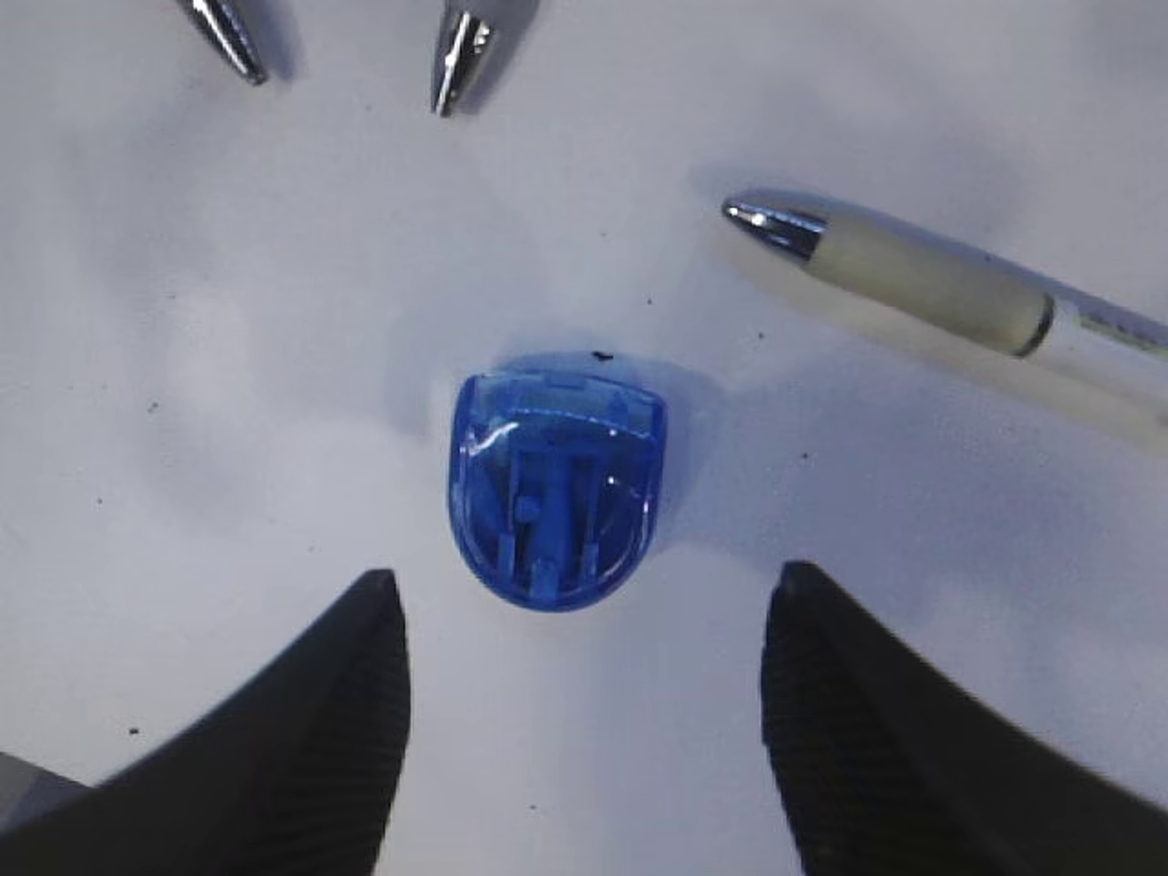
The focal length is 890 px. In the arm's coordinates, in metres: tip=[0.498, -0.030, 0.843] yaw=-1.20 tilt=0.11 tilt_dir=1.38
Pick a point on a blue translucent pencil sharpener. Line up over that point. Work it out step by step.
Blue translucent pencil sharpener: at (557, 455)
Spot straight below the gripper: (593, 483)
Error right in the picture ≈ -0.006 m
Error up in the picture ≈ 0.004 m
Picture right, in the arm's axes = (cos(yaw), sin(yaw)) = (cos(-1.20), sin(-1.20)) = (0.362, -0.932)
Picture up, in the arm's axes = (-sin(yaw), cos(yaw)) = (0.932, 0.362)
Move = error right × picture right + error up × picture up = -0.006 × (0.362, -0.932) + 0.004 × (0.932, 0.362) = (0.002, 0.007) m
Target = tip + move = (0.498, -0.030) + (0.002, 0.007) = (0.500, -0.023) m
Length of the move = √(0.002² + 0.007²) = 0.007 m
Already lined up (within 0.02 m)? 0.007 < 0.02, so yes
